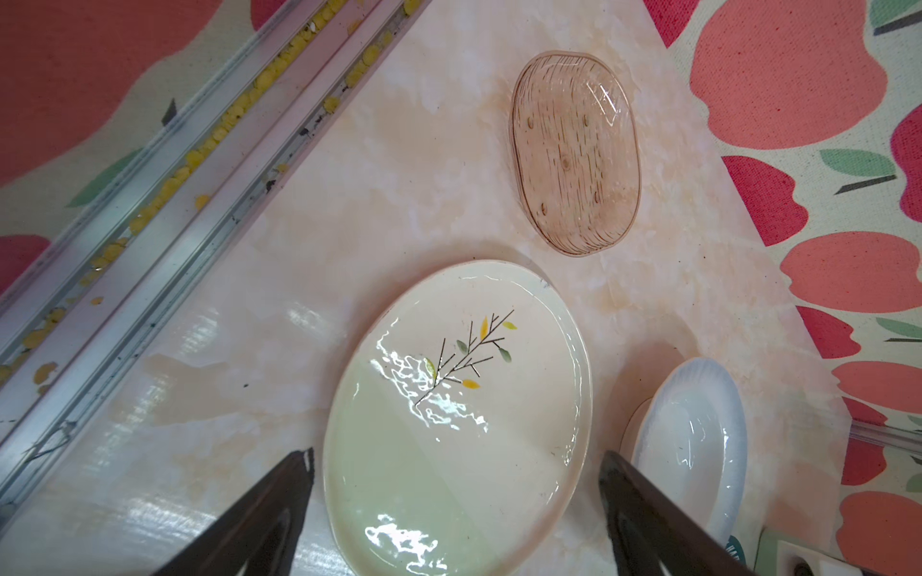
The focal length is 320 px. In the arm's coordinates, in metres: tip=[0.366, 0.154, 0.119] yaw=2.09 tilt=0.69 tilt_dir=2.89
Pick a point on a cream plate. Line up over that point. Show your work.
Cream plate: pixel (453, 466)
Where the gripper would land: (364, 376)
Offset right in the picture ≈ 0.061 m
Offset up in the picture ≈ -0.067 m
Picture right, in the arm's axes = (cos(yaw), sin(yaw)) = (cos(2.09), sin(2.09)) = (-0.496, 0.868)
Picture up, in the arm's axes = (-sin(yaw), cos(yaw)) = (-0.868, -0.496)
Move = offset right · picture right + offset up · picture up = 0.061 · (-0.496, 0.868) + (-0.067) · (-0.868, -0.496) = (0.028, 0.086) m
Target = tip + move = (0.366, 0.154) + (0.028, 0.086) = (0.394, 0.240) m
Distance to move = √(0.028² + 0.086²) = 0.090 m
Lined up before moving (within 0.02 m)? 0.090 ≥ 0.02, so no
